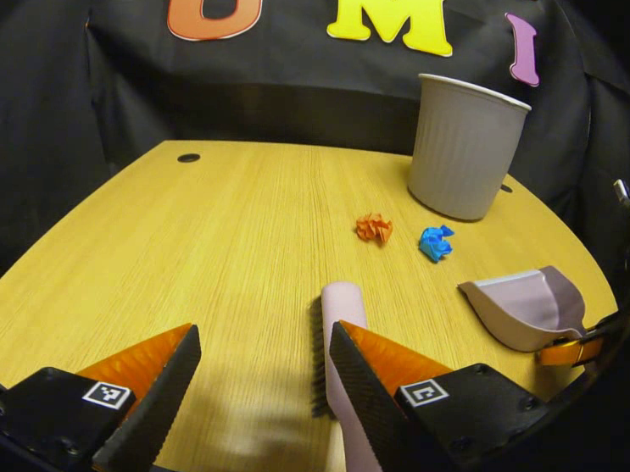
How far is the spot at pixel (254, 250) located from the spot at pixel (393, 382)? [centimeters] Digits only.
21.9

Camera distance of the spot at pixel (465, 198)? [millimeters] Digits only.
353

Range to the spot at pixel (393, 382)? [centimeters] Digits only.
8.6

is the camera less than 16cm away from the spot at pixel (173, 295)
nope

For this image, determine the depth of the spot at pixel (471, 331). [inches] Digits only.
8.5

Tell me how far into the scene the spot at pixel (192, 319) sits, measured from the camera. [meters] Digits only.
0.197

